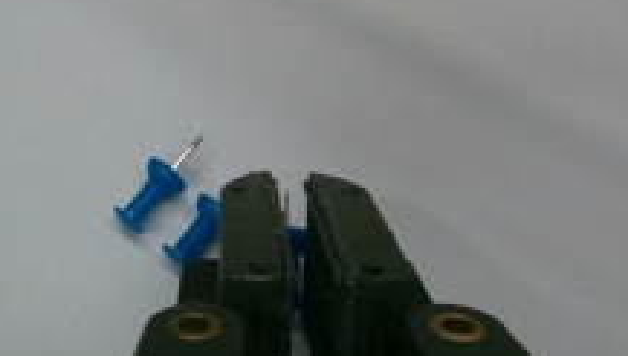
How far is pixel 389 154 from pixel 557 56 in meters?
0.046

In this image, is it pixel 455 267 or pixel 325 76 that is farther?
pixel 325 76

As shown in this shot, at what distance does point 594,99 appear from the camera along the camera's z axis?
0.139 m

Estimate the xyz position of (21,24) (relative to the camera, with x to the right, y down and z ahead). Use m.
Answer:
(-0.068, -0.036, 0.140)

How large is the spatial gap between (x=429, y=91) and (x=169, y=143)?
0.183 feet

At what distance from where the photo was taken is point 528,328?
112 mm

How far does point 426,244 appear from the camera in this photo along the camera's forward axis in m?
0.119

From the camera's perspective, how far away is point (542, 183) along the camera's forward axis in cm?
12.7

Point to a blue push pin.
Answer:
(290, 256)

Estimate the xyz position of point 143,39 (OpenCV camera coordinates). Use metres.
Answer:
(-0.039, -0.032, 0.140)

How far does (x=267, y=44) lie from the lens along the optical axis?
0.141 meters

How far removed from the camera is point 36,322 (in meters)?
0.106

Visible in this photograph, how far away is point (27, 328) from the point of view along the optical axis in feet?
0.345

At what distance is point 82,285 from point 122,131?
0.111 feet

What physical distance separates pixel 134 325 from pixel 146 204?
2.3 cm

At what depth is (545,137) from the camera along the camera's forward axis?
0.437 feet

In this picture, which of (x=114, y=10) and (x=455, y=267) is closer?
(x=455, y=267)
